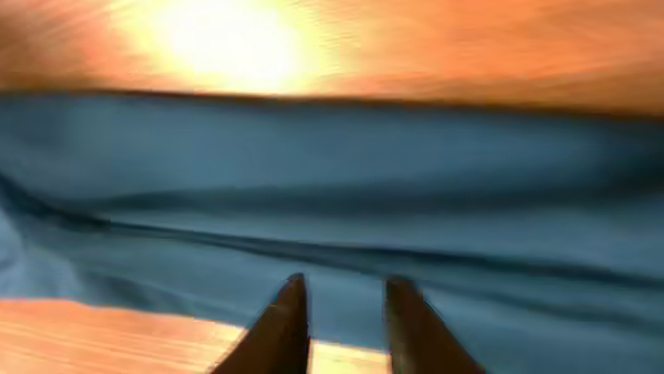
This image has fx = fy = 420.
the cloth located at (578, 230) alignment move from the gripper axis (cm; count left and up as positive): -9, -4
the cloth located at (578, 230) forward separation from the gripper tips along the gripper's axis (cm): 8
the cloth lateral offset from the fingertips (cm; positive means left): -9
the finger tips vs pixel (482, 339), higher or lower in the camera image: higher
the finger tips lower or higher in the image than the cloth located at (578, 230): lower
